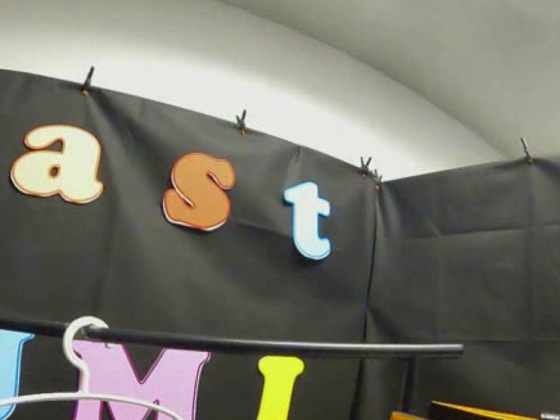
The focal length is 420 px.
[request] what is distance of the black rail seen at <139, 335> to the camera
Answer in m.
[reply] approximately 0.37 m
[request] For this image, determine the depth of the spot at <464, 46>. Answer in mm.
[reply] approximately 2142 mm
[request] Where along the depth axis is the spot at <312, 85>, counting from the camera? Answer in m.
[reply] approximately 2.06 m
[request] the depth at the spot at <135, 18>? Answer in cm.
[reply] approximately 176 cm
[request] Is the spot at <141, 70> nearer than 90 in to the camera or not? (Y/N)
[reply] Y
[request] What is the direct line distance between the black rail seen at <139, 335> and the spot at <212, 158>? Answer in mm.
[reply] approximately 849 mm
